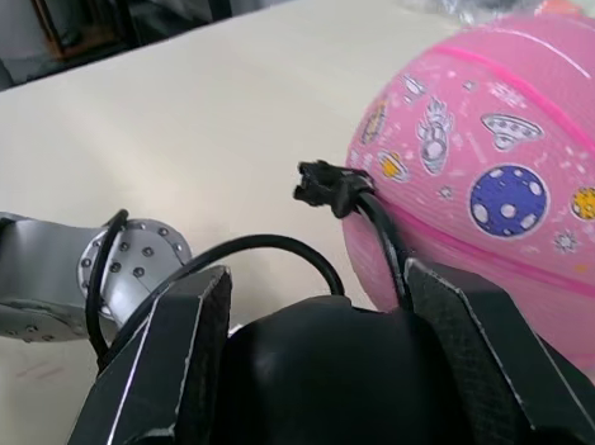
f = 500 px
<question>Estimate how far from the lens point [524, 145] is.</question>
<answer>About 18.9 cm from the camera.</answer>
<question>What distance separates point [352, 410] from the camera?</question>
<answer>Roughly 7.2 cm from the viewpoint.</answer>
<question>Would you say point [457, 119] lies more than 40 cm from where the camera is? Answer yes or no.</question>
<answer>No.</answer>
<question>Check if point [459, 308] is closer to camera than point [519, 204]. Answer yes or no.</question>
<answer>Yes.</answer>
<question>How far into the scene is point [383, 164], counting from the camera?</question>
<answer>It's 21.8 cm away.</answer>
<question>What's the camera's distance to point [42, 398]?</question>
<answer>About 29.9 cm from the camera.</answer>
